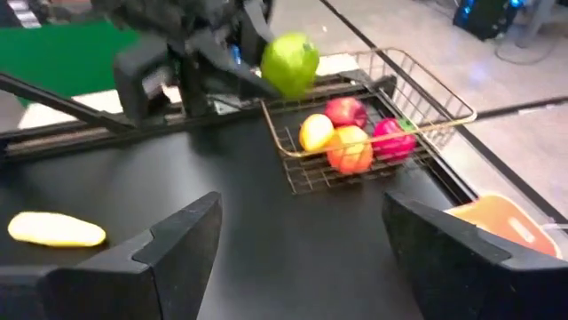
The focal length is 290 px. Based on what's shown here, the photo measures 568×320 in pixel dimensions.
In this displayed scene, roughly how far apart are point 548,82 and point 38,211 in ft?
9.948

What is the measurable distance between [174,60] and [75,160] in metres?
0.398

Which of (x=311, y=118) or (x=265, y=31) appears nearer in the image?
(x=265, y=31)

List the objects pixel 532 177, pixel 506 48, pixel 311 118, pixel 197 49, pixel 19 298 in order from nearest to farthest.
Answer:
pixel 19 298 → pixel 197 49 → pixel 311 118 → pixel 532 177 → pixel 506 48

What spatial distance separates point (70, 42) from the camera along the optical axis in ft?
3.968

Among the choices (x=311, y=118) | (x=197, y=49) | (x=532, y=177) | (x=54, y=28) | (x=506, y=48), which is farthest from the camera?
(x=506, y=48)

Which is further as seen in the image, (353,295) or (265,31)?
(353,295)

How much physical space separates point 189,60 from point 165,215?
27.3 centimetres

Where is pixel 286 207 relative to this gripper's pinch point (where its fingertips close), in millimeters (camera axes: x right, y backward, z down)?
(-4, -327, 56)

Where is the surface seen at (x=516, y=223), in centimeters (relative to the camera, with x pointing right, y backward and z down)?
(29.7, -36.1, 8.3)

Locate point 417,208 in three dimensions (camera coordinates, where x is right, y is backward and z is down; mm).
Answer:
(42, -88, 16)

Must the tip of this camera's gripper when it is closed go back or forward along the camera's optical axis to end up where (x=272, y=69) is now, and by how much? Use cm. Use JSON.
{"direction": "forward", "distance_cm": 11.0}

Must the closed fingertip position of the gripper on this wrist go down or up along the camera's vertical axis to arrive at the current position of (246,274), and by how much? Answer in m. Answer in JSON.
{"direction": "down", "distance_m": 0.129}

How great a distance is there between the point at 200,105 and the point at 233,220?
24.2cm

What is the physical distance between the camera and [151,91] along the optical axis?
0.713 ft

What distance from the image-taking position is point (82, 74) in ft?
4.259

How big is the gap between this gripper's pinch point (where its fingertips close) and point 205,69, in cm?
17.3

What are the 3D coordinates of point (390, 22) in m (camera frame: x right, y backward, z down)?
(1.129, -2.968, -1.396)

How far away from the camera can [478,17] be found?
103.39 inches

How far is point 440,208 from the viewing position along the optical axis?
43.1 centimetres

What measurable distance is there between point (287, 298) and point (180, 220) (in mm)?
306

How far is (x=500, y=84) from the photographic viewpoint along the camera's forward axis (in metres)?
2.160

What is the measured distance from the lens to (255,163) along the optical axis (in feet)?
1.640

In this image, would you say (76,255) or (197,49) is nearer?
(197,49)

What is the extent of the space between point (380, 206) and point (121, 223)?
0.384 meters

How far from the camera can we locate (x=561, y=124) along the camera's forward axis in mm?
1829

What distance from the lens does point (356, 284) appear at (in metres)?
0.355
